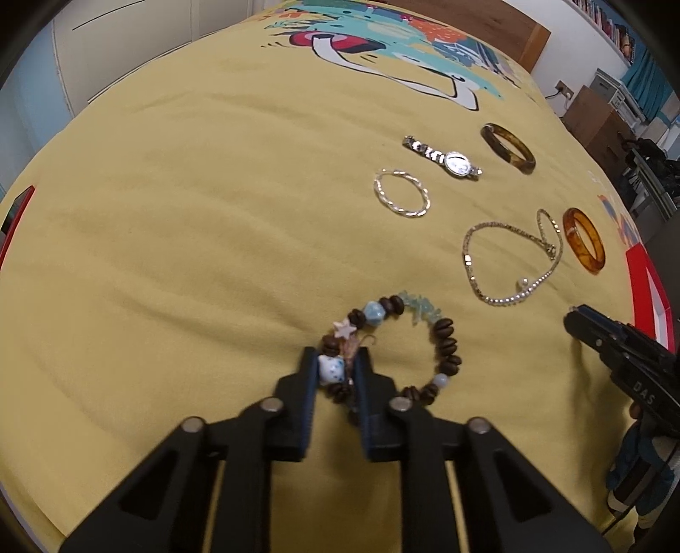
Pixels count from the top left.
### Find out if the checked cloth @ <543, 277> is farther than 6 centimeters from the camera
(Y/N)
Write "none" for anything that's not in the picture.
none

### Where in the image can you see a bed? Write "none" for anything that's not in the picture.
<191, 238>

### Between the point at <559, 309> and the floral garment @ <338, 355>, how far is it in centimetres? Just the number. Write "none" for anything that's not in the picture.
none

